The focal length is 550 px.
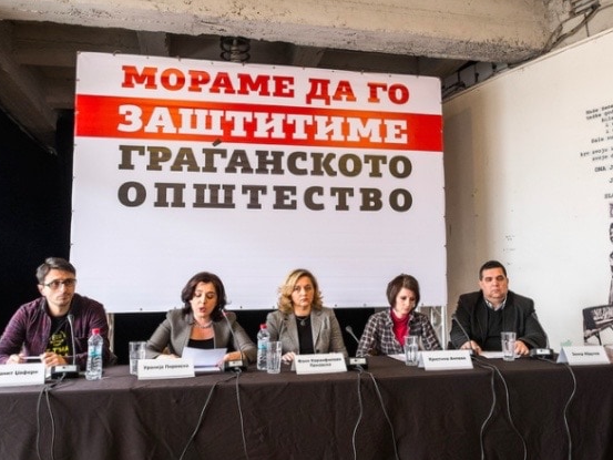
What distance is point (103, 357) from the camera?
2.16 meters

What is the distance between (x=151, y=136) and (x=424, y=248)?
1.70 metres

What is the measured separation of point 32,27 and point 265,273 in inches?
101

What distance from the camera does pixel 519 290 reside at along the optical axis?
3402mm

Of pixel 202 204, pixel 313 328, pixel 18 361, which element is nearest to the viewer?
pixel 18 361

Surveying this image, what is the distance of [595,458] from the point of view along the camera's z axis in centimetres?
184

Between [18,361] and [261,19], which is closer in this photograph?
[18,361]

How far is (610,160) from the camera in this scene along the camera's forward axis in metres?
2.92

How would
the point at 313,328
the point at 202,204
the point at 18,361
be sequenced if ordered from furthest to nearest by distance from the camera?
the point at 202,204
the point at 313,328
the point at 18,361

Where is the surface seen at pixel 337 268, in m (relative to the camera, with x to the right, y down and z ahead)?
(0.18, 0.22, 3.17)

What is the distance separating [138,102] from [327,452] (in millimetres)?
2130

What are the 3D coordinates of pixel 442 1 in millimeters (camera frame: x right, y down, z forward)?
(816, -1369, 3247)

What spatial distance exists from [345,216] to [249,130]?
741 mm

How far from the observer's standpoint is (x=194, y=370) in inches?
73.1

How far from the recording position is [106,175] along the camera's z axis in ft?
9.55

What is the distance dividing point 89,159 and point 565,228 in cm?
268

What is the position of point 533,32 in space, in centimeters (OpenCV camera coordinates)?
(140, -122, 335)

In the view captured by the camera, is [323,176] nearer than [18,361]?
No

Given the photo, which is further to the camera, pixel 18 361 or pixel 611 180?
pixel 611 180

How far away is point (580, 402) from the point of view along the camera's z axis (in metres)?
1.87

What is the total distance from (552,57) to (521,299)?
5.19 feet

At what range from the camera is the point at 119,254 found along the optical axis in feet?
9.52

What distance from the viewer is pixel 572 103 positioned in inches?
123
